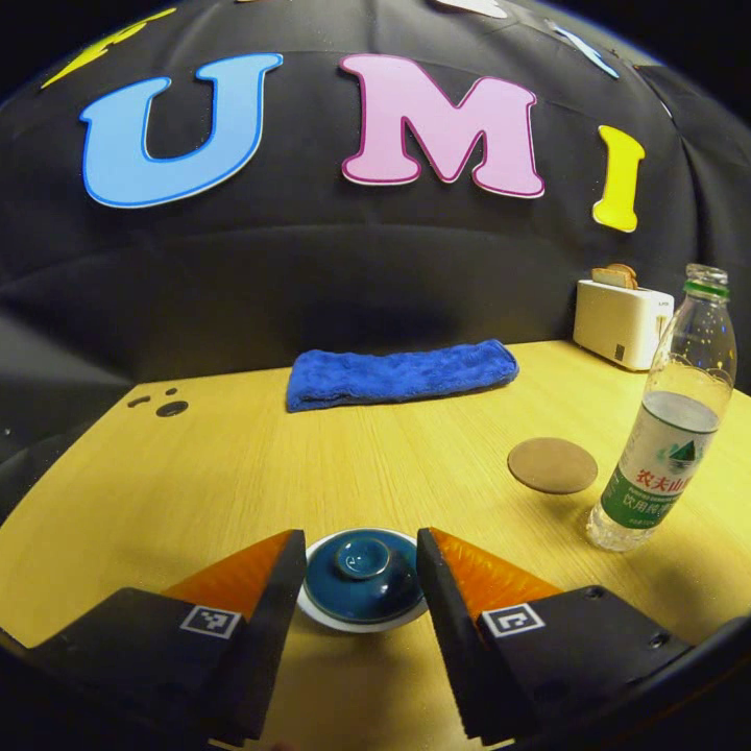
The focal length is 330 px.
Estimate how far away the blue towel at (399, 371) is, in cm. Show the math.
Real size ≈ 33.4 cm
Edge pixels: (289, 382), (515, 361)
Size in the image = √((515 - 289)² + (382 - 361)²) = 227 px
Depth = focal length × real size / size in the image = 330 × 33.4 / 227 = 48.6 cm
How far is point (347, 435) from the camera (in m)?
0.381
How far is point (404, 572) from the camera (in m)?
0.136
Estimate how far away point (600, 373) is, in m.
0.462
